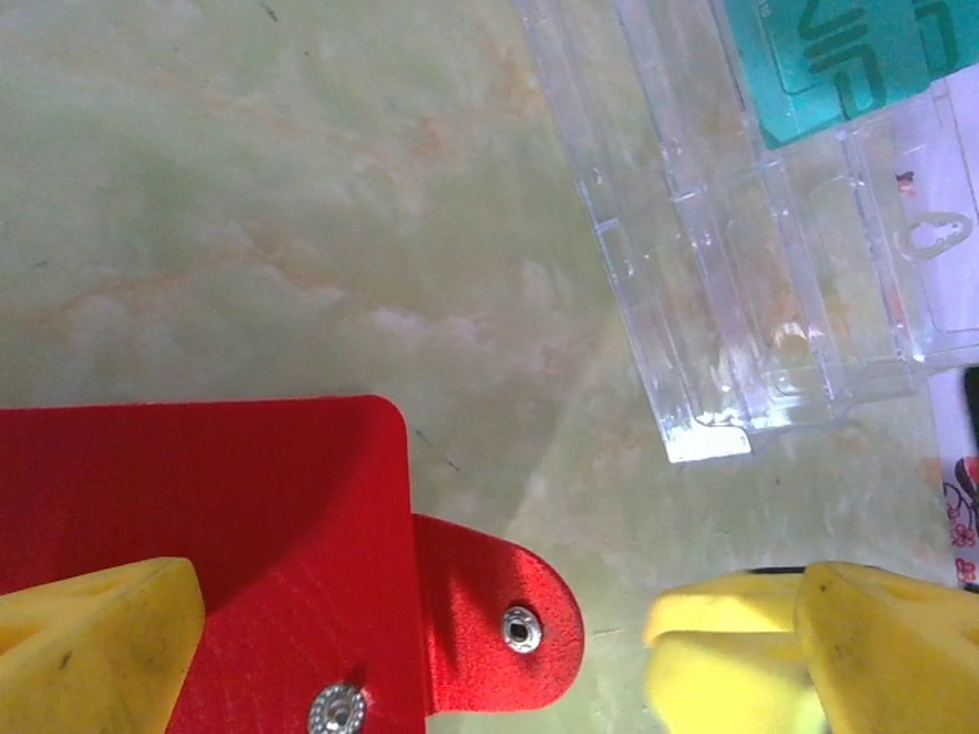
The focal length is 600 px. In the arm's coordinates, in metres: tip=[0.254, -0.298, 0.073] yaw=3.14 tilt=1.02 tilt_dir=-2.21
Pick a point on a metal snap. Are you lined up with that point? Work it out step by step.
Metal snap: at (522, 626)
Going straight down, the gripper lands at: (351, 543)
Error right in the image ≈ 0.030 m
Error up in the image ≈ -0.017 m
Image right, in the arm's axes = (cos(yaw), sin(yaw)) = (cos(3.14), sin(3.14)) = (-1.000, 0.002)
Image up, in the arm's axes = (-sin(yaw), cos(yaw)) = (-0.002, -1.000)
Move = error right × image right + error up × image up = 0.030 × (-1.000, 0.002) + (-0.017) × (-0.002, -1.000) = (-0.030, 0.017) m
New position = tip + move = (0.254, -0.298) + (-0.030, 0.017) = (0.224, -0.281) m
Length of the move = √((-0.030)² + 0.017²) = 0.034 m
Lined up (within 0.02 m)? 0.034 ≥ 0.02, so no
